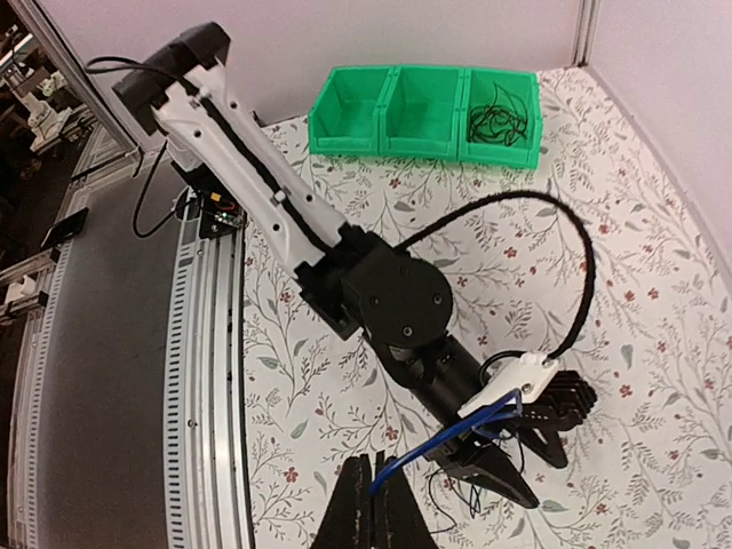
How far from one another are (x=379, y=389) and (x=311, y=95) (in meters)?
0.61

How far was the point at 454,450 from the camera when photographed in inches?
10.15

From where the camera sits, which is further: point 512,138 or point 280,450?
point 512,138

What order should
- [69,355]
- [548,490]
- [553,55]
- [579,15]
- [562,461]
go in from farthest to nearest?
[553,55]
[579,15]
[69,355]
[548,490]
[562,461]

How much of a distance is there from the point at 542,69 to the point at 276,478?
92.0cm

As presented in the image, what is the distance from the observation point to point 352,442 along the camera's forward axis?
42.4 centimetres

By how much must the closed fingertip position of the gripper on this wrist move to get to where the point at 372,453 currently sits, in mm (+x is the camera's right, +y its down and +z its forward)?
(4, 156, 321)

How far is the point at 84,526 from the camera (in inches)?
16.04

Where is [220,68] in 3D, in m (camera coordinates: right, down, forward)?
(-0.108, -0.150, 0.246)

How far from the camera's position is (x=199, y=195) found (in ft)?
2.09

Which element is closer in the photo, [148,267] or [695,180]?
[695,180]

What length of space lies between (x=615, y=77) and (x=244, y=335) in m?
0.82

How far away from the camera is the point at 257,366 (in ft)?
1.61

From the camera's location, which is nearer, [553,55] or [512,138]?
[512,138]

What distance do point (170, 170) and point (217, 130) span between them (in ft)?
1.89

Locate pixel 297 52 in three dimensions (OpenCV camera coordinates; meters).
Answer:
(-0.134, -0.422, 0.660)

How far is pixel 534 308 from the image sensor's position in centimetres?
45.6

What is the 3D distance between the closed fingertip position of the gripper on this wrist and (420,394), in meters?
0.21

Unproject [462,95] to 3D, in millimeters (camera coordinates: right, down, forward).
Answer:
(148, -274, 553)

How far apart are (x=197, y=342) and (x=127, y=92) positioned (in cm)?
39.1

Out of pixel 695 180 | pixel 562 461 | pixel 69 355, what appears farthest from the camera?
pixel 69 355

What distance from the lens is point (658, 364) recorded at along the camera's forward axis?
38.5 centimetres

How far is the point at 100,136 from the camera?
91.2 centimetres

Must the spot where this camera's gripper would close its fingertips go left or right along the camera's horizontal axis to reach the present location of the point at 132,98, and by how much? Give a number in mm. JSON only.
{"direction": "left", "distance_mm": 165}

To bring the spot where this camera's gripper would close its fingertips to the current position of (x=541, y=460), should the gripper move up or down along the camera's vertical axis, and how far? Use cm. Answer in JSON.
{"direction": "down", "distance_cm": 15.7}

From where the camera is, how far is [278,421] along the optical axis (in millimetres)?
451

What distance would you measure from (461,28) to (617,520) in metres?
0.83
